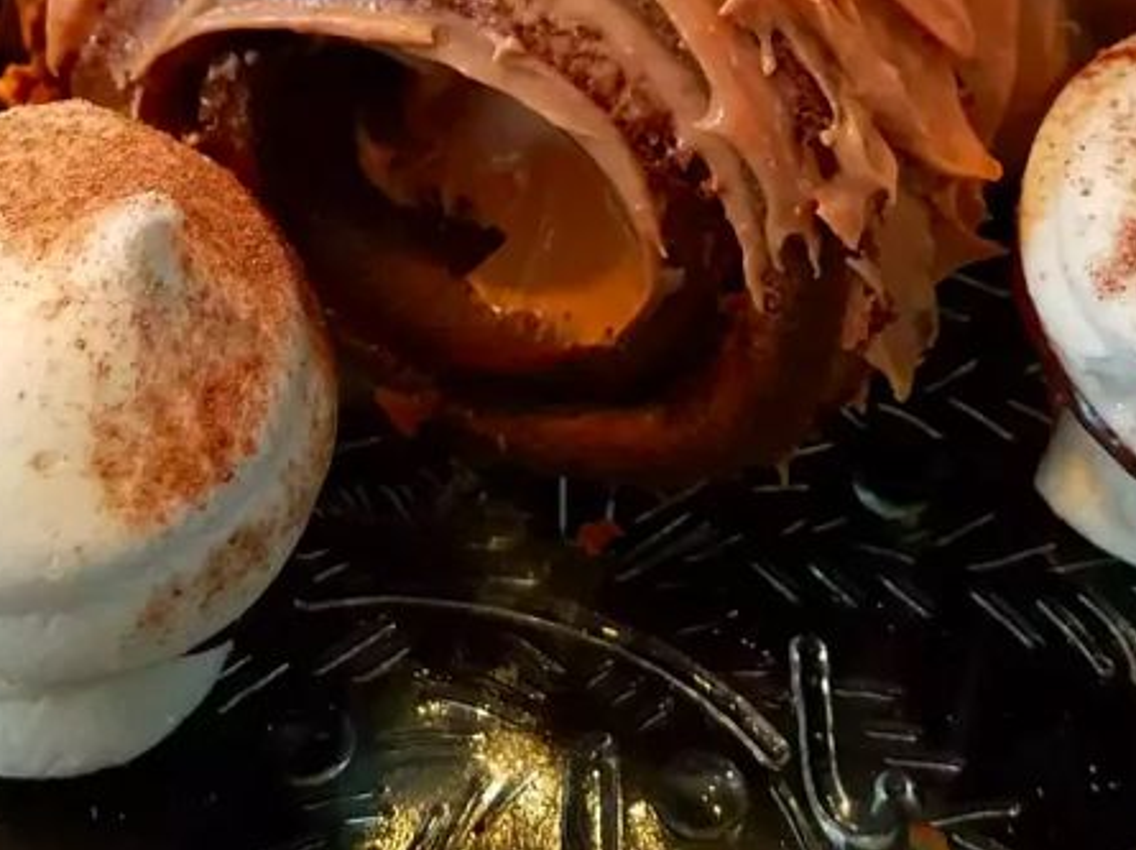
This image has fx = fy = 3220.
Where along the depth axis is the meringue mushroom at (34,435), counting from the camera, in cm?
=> 21.2 cm
